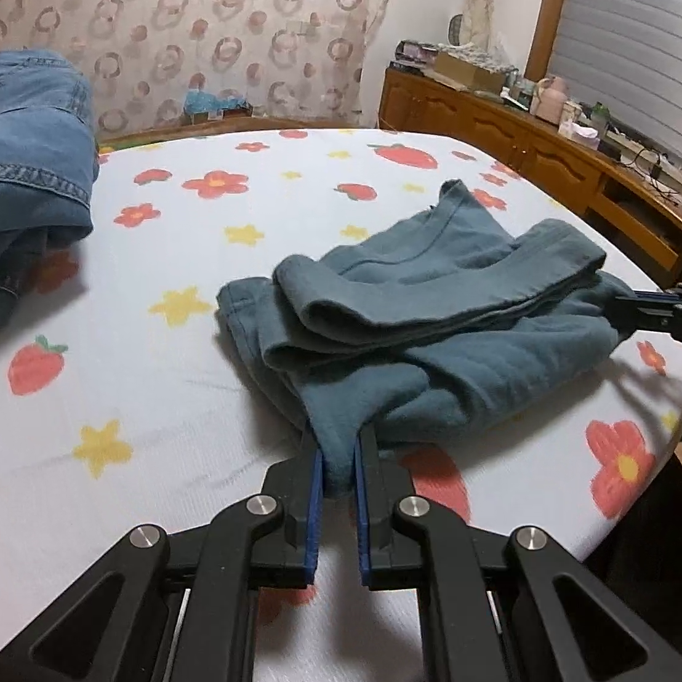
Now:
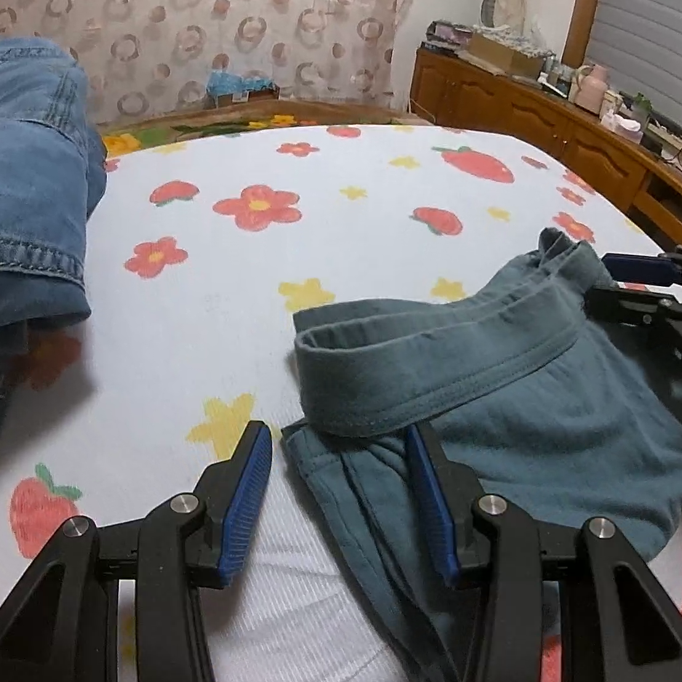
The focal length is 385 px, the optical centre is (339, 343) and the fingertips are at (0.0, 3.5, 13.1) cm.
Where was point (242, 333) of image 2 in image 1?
[196, 256]
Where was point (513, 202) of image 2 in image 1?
[430, 181]
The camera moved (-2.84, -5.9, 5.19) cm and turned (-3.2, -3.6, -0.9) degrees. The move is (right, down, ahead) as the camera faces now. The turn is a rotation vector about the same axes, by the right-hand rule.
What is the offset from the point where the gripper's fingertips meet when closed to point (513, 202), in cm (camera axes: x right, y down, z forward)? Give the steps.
Same point in image 1: (430, 181)
Lens distortion: too large to triangulate
Estimated depth ~ 27.4 cm
Right of the camera ~ 14.1 cm
Down from the camera ~ -11.4 cm
Offset = (right, down, depth) - fingertips = (14.1, -11.4, 27.4) - (0.0, 3.5, 13.1) = (14.1, -14.9, 14.3) cm
Would closing now pinch that exact spot? no
